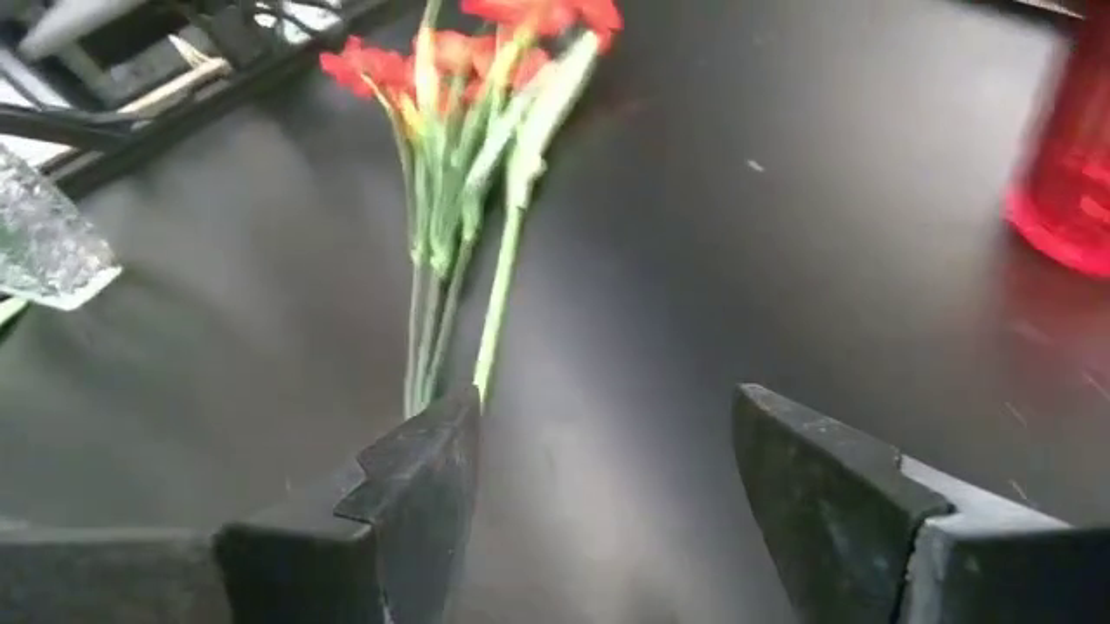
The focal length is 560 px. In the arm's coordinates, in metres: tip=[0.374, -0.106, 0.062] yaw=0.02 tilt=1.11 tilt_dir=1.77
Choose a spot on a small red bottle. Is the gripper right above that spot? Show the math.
Small red bottle: pixel (1067, 165)
Going straight down, the gripper lands at: (681, 527)
Error right in the picture ~ 0.122 m
Error up in the picture ~ 0.075 m
Picture right, in the arm's axes = (cos(yaw), sin(yaw)) = (cos(0.02), sin(0.02)) = (1.000, 0.020)
Picture up, in the arm's axes = (-sin(yaw), cos(yaw)) = (-0.020, 1.000)
Move = error right * picture right + error up * picture up = 0.122 * (1.000, 0.020) + 0.075 * (-0.020, 1.000) = (0.120, 0.077) m
Target = tip + move = (0.374, -0.106) + (0.120, 0.077) = (0.494, -0.029) m
Distance to move = sqrt(0.120**2 + 0.077**2) = 0.143 m
Lined up (within 0.02 m)? 0.143 >= 0.02, so no
